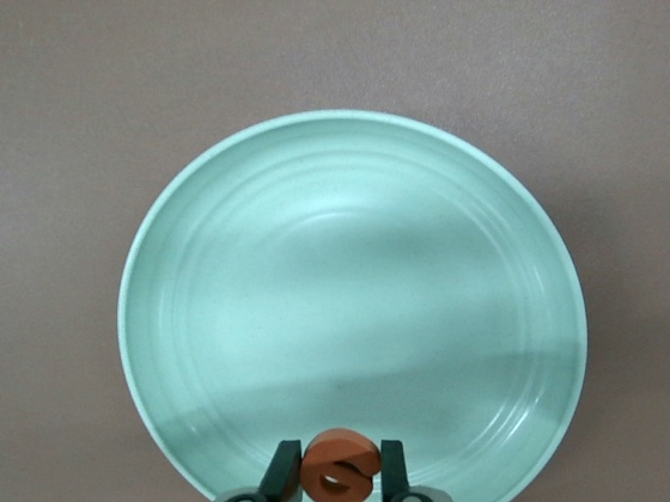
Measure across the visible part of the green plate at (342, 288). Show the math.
Physical size ≈ 19.1 cm
Opposite edges: (120, 293), (585, 325)
Size in the image = √((585 − 120)² + (325 − 293)²) = 466 px
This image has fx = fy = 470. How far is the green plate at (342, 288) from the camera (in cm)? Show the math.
Depth = focal length × physical size / size in the image = 470 × 19.1 / 466 = 19.3 cm
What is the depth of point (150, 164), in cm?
20.6
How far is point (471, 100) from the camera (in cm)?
18.9
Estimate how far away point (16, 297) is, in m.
0.23
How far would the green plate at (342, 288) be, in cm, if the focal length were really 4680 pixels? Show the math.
Depth = focal length × physical size / size in the image = 4680 × 19.1 / 466 = 191.8 cm
